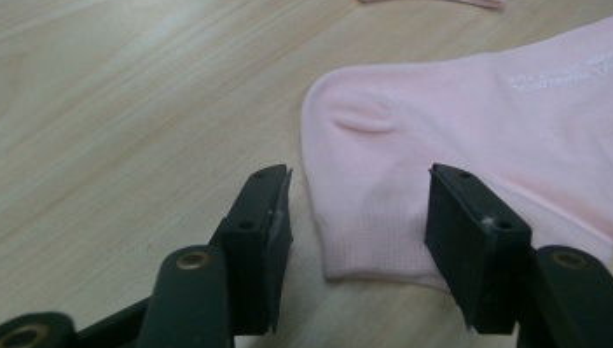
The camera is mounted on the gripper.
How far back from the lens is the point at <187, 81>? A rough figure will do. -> 14 centimetres
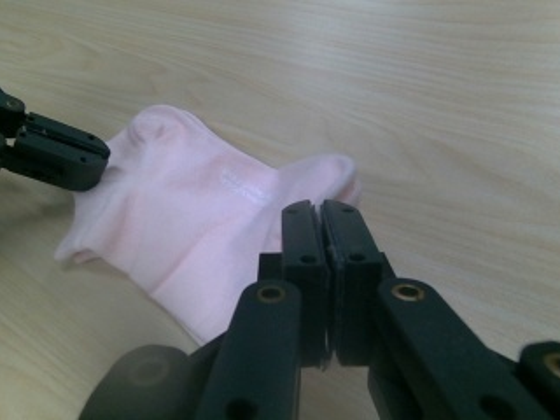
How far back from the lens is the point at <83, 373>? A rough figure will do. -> 15 centimetres
